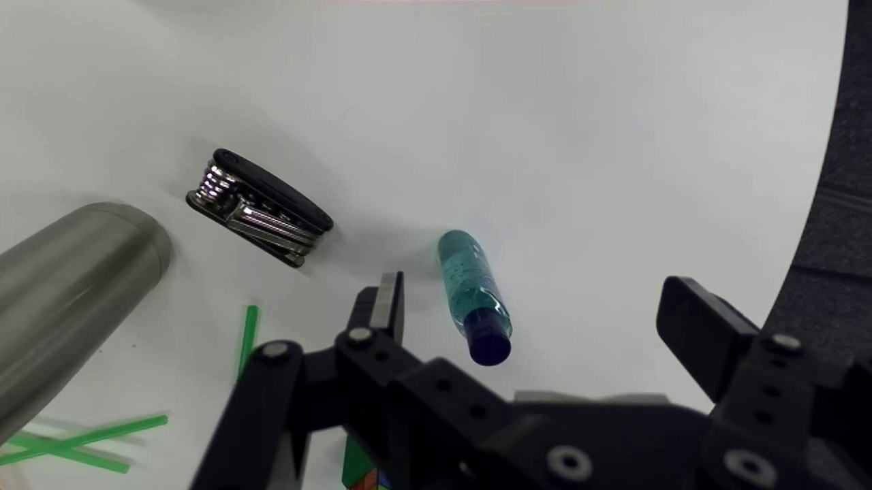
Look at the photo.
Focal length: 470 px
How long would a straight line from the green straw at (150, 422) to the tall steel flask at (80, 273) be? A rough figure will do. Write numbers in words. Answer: Eight inches
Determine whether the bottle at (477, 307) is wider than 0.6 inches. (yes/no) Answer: Yes
